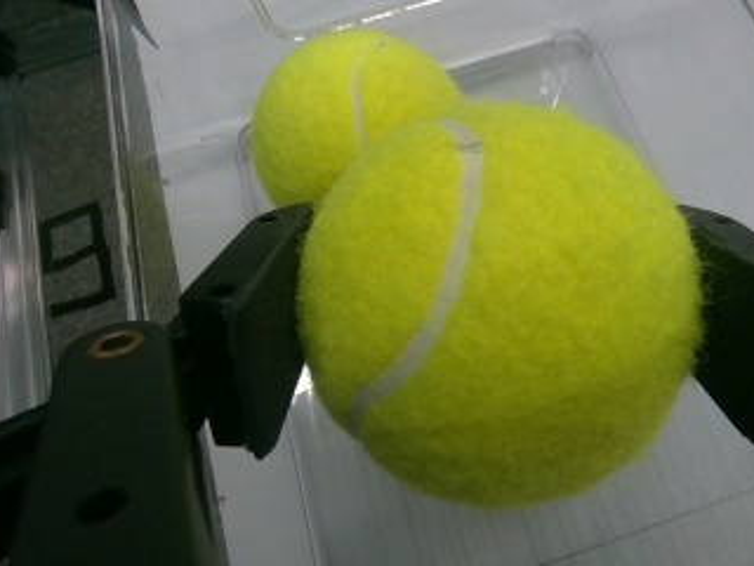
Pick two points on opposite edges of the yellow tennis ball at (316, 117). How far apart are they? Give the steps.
True span ≈ 5.1 cm
Edge pixels: (256, 160), (416, 48)
Span in pixels = √((416 - 256)² + (160 - 48)²) = 195 px
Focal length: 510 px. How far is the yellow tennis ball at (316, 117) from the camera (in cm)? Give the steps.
Depth = focal length × true span / span in pixels = 510 × 5.1 / 195 = 13.3 cm
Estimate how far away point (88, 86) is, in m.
1.049
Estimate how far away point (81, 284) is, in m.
0.920
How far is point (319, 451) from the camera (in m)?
0.167
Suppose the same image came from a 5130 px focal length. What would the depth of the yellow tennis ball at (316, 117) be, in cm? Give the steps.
Depth = focal length × true span / span in pixels = 5130 × 5.1 / 195 = 134.2 cm
